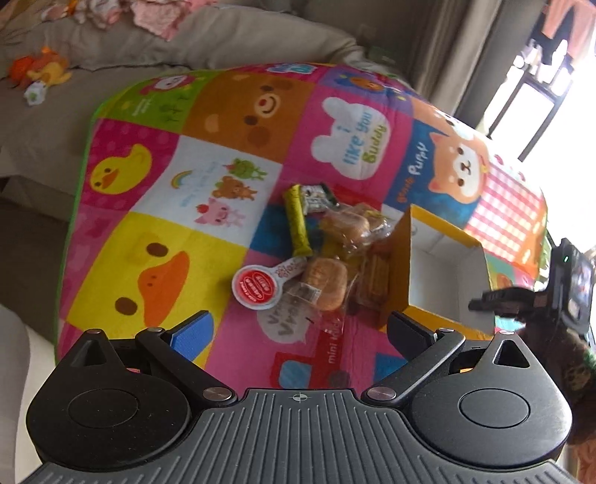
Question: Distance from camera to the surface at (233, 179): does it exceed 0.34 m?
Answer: Yes.

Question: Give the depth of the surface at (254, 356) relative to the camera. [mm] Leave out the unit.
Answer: 296

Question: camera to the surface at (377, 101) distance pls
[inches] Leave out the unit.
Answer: 18.8

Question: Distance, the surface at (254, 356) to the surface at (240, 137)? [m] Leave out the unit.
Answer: 0.361

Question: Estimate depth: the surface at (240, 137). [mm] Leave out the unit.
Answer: 461

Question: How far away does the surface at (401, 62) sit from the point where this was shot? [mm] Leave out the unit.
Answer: 822

